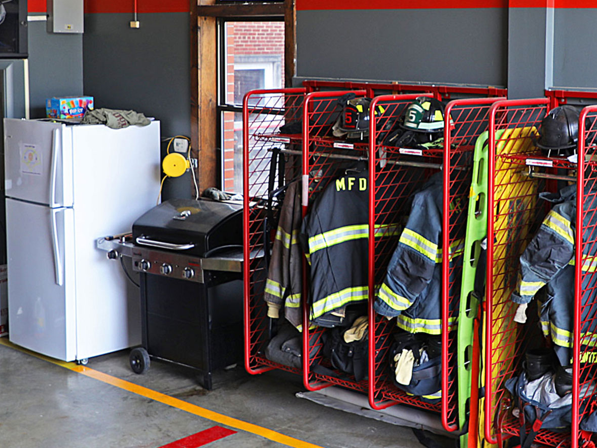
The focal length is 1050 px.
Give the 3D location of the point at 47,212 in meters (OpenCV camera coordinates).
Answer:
(-1.45, -0.07, 6.15)

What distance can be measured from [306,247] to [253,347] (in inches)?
37.2

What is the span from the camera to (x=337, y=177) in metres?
4.85

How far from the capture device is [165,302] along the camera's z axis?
5.91 m

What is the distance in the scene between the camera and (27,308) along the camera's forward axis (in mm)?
6444

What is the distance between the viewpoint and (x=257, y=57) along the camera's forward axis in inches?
250

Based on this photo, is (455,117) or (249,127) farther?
(249,127)

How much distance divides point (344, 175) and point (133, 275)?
2.01m

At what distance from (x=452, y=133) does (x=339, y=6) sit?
125cm

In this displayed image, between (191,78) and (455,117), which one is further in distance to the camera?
(191,78)

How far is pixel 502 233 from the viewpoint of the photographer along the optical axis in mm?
4415

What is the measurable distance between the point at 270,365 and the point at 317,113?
1.31 m

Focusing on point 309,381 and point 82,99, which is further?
point 82,99

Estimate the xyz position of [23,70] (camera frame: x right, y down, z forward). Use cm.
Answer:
(-176, -98, 675)

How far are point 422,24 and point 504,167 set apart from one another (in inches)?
48.0

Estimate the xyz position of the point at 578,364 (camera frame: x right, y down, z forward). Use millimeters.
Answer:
(1099, 548, 4112)

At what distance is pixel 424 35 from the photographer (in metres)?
5.25

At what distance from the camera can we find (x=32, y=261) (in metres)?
6.34

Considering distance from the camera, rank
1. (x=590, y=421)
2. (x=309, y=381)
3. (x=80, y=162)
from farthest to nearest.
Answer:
(x=80, y=162), (x=309, y=381), (x=590, y=421)

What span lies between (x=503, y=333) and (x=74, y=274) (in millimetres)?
2731

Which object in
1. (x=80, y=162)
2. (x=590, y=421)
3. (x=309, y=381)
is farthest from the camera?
(x=80, y=162)

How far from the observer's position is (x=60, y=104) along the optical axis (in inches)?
262

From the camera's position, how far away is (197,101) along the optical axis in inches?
251
